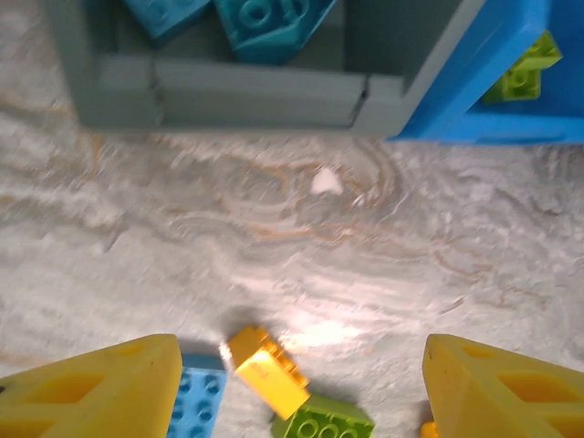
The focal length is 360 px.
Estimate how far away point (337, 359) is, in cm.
25.2
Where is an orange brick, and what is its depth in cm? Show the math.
Location: (265, 370)
Endpoints: (236, 334), (299, 407)
Size in the image = sqrt((299 - 236)^2 + (407 - 334)^2) = 96 px
Physical size: about 5.6 cm
Distance from the camera = focal length * physical size / size in the image = 360 * 5.6 / 96 = 21.0 cm
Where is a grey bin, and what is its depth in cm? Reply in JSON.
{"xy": [247, 91], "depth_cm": 15.0}
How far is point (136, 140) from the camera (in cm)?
19.1
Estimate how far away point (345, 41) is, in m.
0.22
